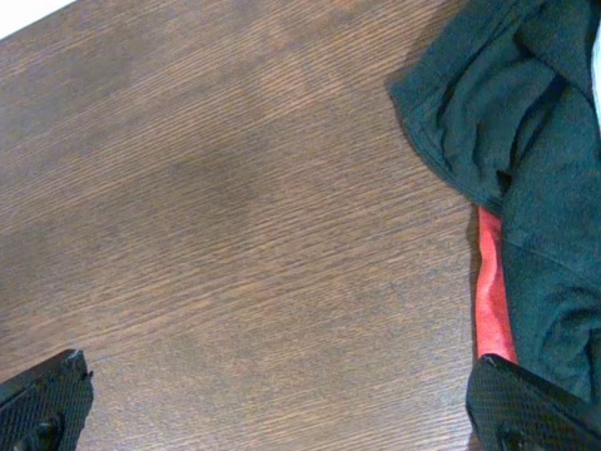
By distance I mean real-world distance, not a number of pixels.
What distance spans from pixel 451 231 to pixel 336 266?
0.067 metres

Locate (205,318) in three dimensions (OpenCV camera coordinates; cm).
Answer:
(-5.8, 5.7, 24.8)

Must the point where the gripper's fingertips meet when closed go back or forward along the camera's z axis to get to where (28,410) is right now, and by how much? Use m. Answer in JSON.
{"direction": "back", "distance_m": 0.025}

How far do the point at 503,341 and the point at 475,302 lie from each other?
0.023 meters

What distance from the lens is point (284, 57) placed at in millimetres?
261

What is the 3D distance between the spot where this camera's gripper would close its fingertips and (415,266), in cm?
15.3

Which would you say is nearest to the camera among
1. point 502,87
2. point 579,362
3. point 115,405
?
point 579,362

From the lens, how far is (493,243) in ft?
0.717

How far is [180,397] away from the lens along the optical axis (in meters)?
0.244

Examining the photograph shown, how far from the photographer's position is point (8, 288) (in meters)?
0.276

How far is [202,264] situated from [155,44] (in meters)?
0.159

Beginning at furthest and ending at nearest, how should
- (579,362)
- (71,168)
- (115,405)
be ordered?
(71,168)
(115,405)
(579,362)

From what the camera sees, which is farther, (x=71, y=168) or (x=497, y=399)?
(x=71, y=168)

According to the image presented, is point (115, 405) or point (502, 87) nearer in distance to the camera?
point (502, 87)

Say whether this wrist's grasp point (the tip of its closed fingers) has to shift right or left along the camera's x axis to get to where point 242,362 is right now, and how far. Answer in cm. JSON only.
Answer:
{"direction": "left", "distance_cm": 3.0}

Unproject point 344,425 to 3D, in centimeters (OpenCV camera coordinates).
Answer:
(2.4, 11.1, 22.7)

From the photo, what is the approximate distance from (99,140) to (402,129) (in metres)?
0.204

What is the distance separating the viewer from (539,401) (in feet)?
0.241

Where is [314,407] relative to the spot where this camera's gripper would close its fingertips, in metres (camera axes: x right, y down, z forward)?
(0.013, 0.069, 0.136)

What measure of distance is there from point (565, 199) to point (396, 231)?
8.3 cm

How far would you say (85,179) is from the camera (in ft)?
0.903

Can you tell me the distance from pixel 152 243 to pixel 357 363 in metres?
0.148

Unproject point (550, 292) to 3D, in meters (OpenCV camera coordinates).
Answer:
(0.121, 0.032, 0.202)

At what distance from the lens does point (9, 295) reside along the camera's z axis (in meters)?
0.275

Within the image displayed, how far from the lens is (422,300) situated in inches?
8.99

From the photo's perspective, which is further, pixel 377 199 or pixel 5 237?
pixel 5 237

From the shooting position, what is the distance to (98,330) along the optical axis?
0.260 m
